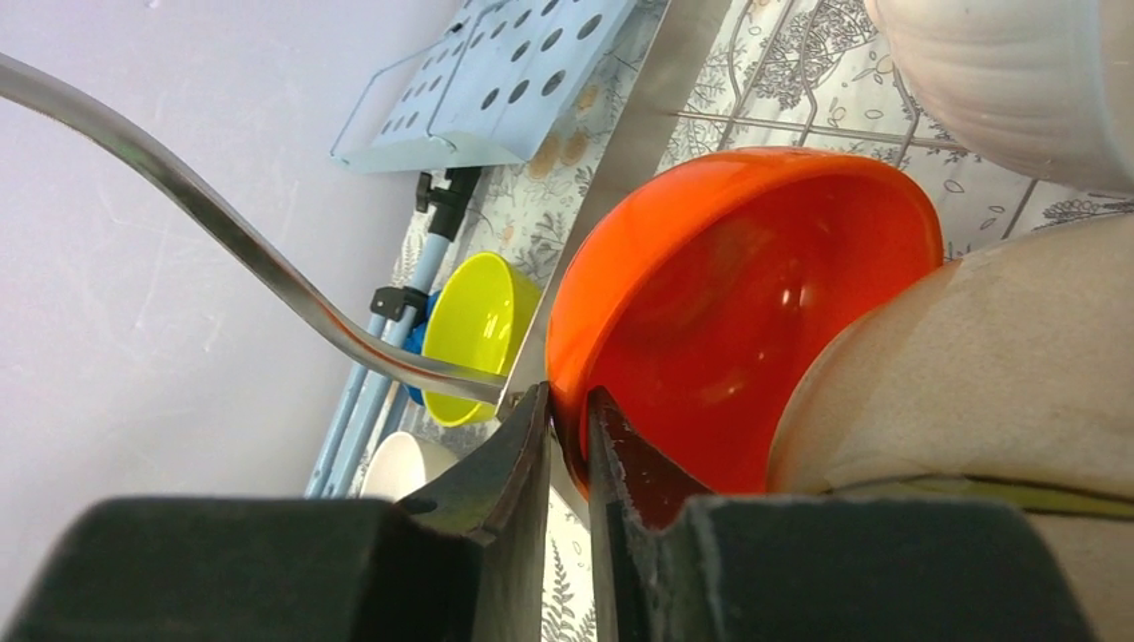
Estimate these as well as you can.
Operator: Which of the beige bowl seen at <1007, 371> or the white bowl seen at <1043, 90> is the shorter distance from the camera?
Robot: beige bowl
